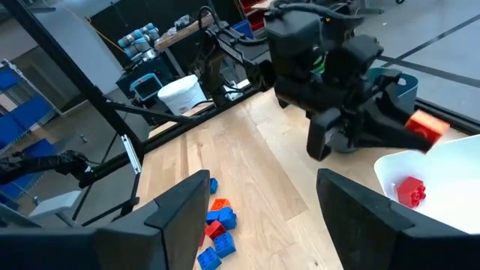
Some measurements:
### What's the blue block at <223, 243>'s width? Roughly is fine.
35mm

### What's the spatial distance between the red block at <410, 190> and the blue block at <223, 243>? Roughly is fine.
308mm

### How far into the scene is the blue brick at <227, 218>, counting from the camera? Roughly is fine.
463mm

